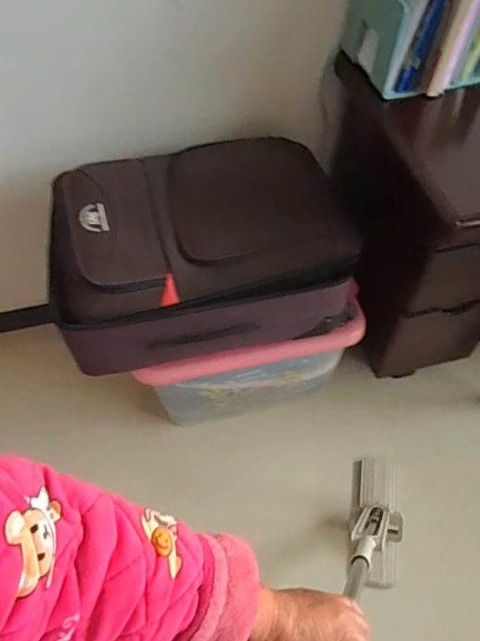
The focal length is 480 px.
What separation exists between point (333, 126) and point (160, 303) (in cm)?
80.7

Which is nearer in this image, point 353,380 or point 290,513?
point 290,513

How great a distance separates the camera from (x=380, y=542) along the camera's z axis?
873mm

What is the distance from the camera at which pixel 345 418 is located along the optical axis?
138.6 cm

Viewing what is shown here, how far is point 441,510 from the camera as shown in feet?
4.298

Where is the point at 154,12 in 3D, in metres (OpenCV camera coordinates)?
(-0.159, -0.574, 0.950)

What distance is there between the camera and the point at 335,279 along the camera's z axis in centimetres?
95.8

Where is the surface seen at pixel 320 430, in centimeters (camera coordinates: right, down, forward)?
(23.4, 32.1, 138.1)

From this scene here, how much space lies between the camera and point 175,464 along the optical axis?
4.482 feet

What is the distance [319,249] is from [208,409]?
1.837 ft

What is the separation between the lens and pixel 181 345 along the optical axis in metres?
0.995

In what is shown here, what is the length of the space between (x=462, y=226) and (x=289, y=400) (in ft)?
2.396

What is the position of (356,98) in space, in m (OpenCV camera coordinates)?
(0.255, -0.481, 1.083)

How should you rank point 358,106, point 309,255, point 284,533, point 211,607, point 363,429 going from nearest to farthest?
point 211,607 → point 309,255 → point 358,106 → point 284,533 → point 363,429

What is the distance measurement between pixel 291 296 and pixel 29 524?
733 millimetres

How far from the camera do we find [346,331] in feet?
3.695

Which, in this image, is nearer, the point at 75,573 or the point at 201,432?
the point at 75,573

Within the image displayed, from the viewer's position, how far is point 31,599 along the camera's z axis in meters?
0.259

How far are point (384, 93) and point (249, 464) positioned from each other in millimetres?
973

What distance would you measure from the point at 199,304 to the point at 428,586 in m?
0.994

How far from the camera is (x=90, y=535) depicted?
30.7 centimetres

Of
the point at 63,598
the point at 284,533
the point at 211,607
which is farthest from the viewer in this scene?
the point at 284,533

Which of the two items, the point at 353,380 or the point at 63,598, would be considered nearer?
the point at 63,598
